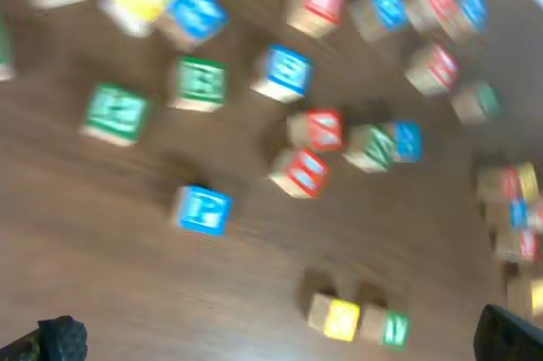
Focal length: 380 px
Operator: How far is the wooden block at (299,171) from me, looking through this camera in cm? Digits only.
Robot: 30.2
Operator: How far apart sideways are the gripper tips and the wooden block at (299,171), and in what direction in cm? Digits only. Use signs: + is right.
Robot: 2.6
Operator: How far must the arm move sideways so the gripper is aligned with the yellow block at (341,324) in cm? Digits only. Positive means right.
Robot: 6.3
Operator: depth of the yellow block at (341,324)
Use cm. Digits only.
Robot: 32.2
